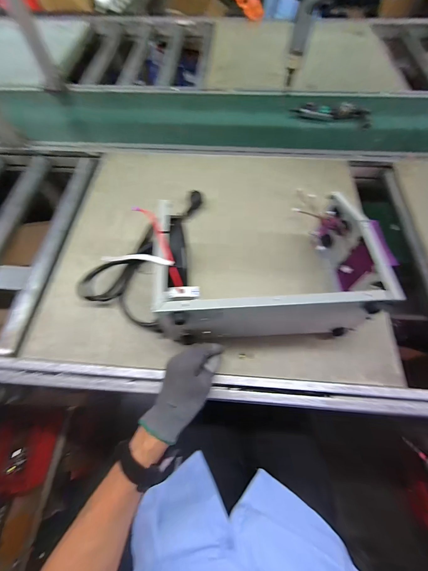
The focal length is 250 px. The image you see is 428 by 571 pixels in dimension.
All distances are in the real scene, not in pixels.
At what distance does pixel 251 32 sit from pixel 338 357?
4.821ft

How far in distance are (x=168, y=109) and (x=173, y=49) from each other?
0.42 meters

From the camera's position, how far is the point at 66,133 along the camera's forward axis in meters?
1.02

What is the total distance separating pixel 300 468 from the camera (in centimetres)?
48.4

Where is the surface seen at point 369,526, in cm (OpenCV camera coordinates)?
(58.6, 90.7, 94.2)

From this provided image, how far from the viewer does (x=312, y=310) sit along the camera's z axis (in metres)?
0.47

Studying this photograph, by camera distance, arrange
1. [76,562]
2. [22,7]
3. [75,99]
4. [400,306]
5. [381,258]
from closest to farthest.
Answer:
1. [76,562]
2. [381,258]
3. [400,306]
4. [22,7]
5. [75,99]

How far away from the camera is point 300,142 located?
0.85 metres

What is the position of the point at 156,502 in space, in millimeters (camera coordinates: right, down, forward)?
(-104, 390, 449)

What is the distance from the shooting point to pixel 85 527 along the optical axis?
293 mm

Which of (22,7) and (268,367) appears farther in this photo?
(22,7)

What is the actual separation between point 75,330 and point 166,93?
906mm

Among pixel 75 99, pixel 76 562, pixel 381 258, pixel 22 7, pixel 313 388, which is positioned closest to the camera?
pixel 76 562

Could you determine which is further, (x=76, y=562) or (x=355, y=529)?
(x=355, y=529)

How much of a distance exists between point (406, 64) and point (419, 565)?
2020 mm

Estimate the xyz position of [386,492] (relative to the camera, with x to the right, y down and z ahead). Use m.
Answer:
(0.636, 0.764, 0.920)

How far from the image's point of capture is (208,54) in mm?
1018

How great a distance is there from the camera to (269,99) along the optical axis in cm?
82.0

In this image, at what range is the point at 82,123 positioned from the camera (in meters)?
1.00

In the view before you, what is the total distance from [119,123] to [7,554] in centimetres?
139.9

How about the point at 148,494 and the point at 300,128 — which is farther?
the point at 300,128

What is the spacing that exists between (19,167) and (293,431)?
1.08m

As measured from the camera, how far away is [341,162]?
662 mm
